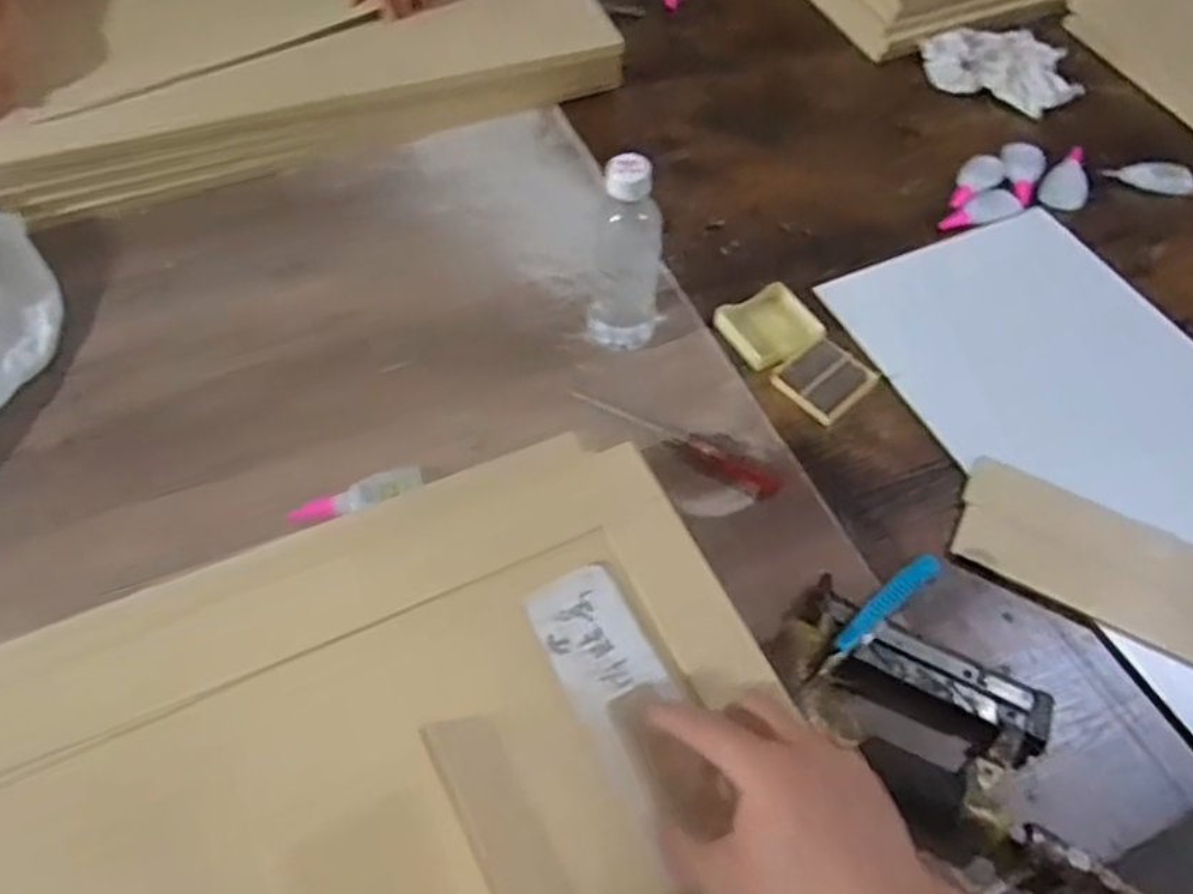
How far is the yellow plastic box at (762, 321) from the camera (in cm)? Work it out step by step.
Opposite edges: (733, 349), (801, 301)
Real span ≈ 7.9 cm
Apparent span = √((801 − 733)² + (349 − 301)²) = 83 px
Focal length ≈ 840 px
Depth = focal length × real span / apparent span = 840 × 7.9 / 83 = 80.0 cm
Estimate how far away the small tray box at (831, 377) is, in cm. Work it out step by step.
Opposite edges: (794, 357), (848, 411)
Real span ≈ 7.0 cm
Apparent span = √((848 − 794)² + (411 − 357)²) = 76 px
Depth = focal length × real span / apparent span = 840 × 7.0 / 76 = 77.4 cm
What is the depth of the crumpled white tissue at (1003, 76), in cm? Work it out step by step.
Opposite edges: (920, 42), (1085, 91)
Real span ≈ 21.2 cm
Apparent span = √((1085 − 920)² + (91 − 42)²) = 172 px
Depth = focal length × real span / apparent span = 840 × 21.2 / 172 = 103.5 cm
